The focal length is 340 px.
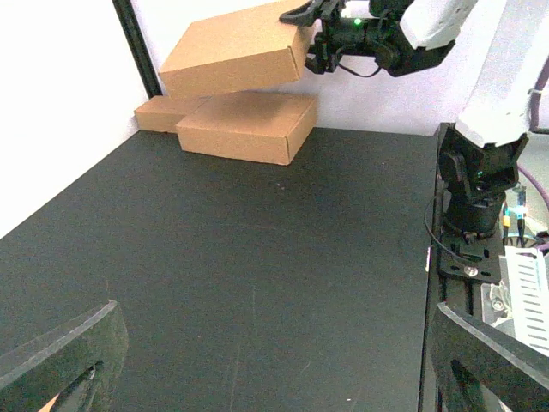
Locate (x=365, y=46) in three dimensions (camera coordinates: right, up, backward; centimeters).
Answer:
(14.3, 25.6, -52.8)

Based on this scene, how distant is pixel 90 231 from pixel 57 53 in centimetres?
38.3

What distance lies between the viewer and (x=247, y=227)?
543mm

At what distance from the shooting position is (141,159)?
2.457 ft

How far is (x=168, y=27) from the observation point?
2.596ft

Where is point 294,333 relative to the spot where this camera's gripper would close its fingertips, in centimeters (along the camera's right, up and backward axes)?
(2.2, -11.5, -30.3)

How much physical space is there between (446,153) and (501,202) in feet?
0.317

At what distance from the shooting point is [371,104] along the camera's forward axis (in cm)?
74.2

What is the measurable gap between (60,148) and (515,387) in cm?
84.0

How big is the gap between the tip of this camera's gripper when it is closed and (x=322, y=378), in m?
0.304

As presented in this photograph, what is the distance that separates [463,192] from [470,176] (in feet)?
0.075

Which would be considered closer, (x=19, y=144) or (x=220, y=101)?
(x=19, y=144)

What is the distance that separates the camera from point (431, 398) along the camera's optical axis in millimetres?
330

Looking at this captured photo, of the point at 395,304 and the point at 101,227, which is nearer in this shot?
the point at 395,304

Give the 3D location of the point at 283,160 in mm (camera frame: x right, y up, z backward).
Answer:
(16, 95, -655)

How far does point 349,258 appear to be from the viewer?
1.549 ft

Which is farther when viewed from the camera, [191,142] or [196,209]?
[191,142]

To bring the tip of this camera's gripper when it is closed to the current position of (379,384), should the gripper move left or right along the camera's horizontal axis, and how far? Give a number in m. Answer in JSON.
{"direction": "right", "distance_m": 0.107}

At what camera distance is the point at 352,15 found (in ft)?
1.953

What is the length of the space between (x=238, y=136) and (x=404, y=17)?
348mm

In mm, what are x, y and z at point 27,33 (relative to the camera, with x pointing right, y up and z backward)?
(-460, 325, -618)

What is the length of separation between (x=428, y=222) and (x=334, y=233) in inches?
5.63

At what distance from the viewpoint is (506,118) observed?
373 millimetres

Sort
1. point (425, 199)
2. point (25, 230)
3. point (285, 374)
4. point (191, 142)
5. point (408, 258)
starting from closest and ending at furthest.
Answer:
1. point (285, 374)
2. point (408, 258)
3. point (425, 199)
4. point (25, 230)
5. point (191, 142)

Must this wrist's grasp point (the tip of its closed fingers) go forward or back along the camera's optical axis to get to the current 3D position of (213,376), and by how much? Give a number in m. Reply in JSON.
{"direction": "forward", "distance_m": 0.276}

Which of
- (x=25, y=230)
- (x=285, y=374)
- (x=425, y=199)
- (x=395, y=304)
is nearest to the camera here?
(x=285, y=374)

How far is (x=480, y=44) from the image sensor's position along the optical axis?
60.7 centimetres
